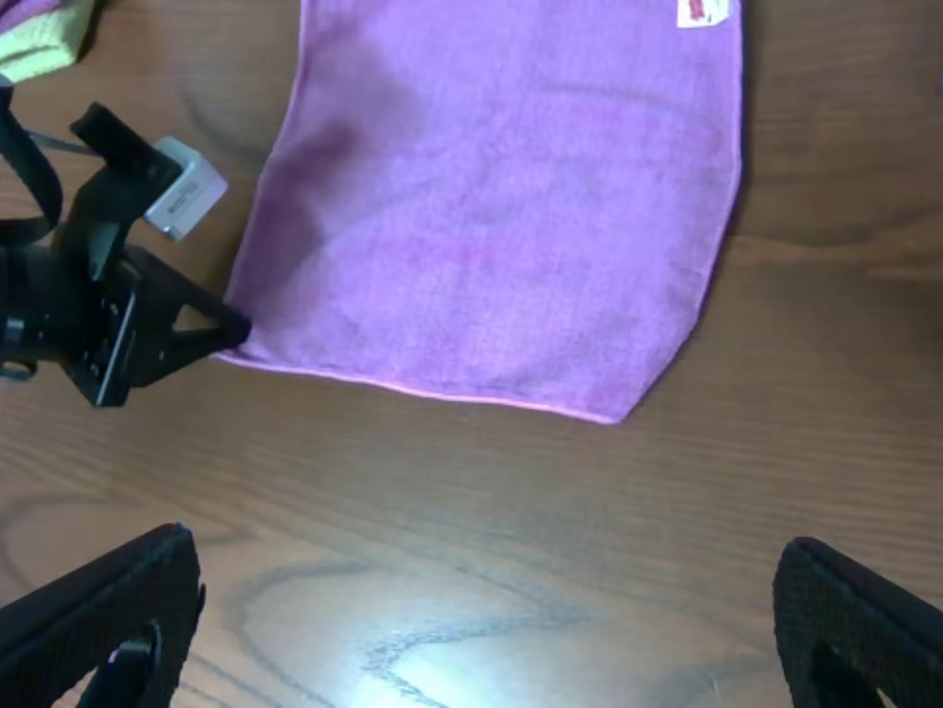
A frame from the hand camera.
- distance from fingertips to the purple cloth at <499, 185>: 30.4 cm
